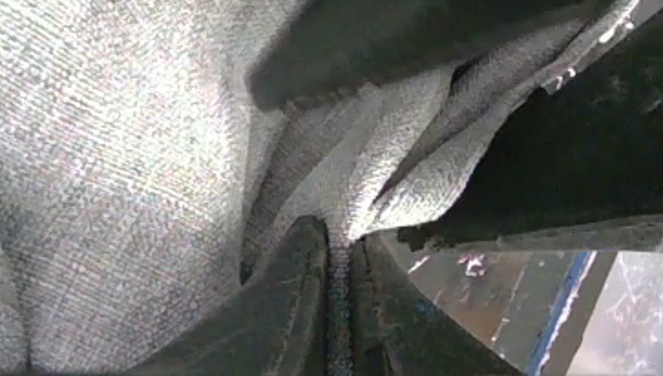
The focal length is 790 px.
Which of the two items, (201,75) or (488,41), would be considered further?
(201,75)

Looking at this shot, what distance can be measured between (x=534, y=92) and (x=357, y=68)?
0.047 m

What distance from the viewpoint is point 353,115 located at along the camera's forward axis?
154mm

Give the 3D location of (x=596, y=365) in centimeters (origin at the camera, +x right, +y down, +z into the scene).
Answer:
(17.4, 11.6, 52.0)

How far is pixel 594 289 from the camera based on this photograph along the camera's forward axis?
446 mm

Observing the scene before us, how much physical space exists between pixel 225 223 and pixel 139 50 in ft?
0.115

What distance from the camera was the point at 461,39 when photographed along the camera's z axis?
98 millimetres

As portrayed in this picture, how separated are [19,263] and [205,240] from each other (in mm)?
31

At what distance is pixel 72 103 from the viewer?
4.79 inches

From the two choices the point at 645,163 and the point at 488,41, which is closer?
the point at 488,41

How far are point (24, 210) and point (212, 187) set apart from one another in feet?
0.105

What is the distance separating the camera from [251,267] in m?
0.151

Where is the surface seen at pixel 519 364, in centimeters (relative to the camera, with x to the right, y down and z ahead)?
(9.6, 8.9, 40.5)

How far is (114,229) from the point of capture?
131mm

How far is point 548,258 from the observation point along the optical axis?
14.86 inches

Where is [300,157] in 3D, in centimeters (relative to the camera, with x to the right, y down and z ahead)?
(-0.6, -0.6, 15.8)

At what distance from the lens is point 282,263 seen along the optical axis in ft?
0.389

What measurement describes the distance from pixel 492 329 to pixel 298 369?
0.280 metres

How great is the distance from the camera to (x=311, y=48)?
11.5 cm

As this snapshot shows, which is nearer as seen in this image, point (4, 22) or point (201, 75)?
point (4, 22)

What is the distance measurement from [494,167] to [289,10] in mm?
48
